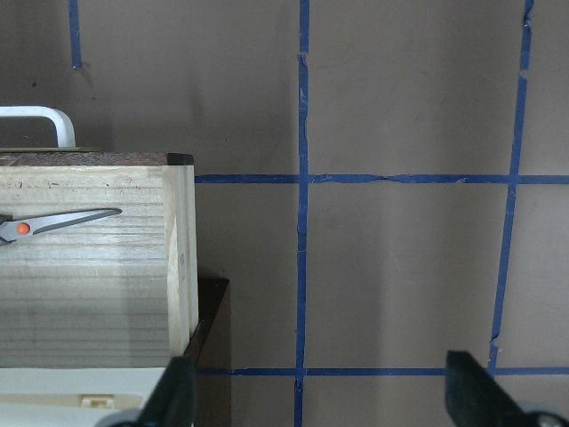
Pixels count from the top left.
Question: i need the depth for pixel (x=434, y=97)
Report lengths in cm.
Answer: about 45.2 centimeters

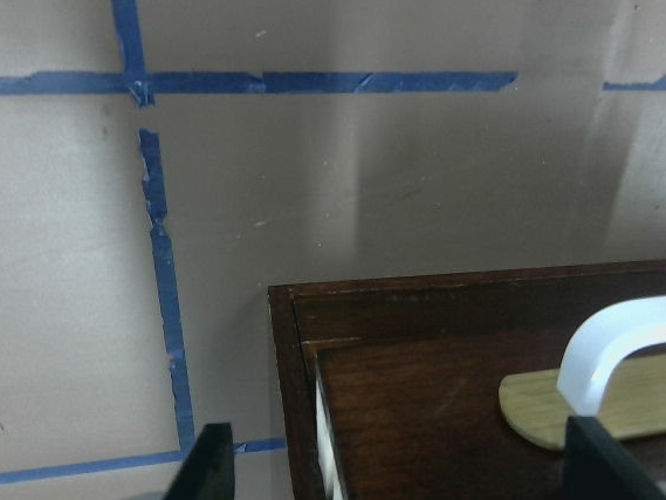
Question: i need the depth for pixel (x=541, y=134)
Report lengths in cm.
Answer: about 29.3 centimeters

